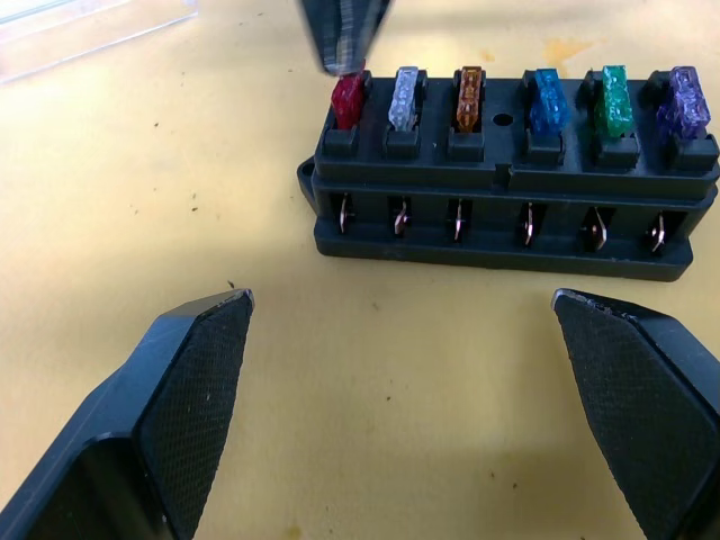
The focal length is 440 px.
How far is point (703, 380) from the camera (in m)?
0.061
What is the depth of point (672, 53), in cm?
15.7
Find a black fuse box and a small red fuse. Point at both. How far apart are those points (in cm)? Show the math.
Black fuse box: pixel (581, 201), depth ≈ 10.0 cm
Small red fuse: pixel (349, 95), depth ≈ 10.6 cm
Gap across the image ≈ 5.9 cm
Depth gap = 10.6 - 10.0 = 0.6 cm
Total distance = √(gap across the image² + depth gap²) = √(5.9² + 0.6²) = 5.9 cm
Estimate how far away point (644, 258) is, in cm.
10.5
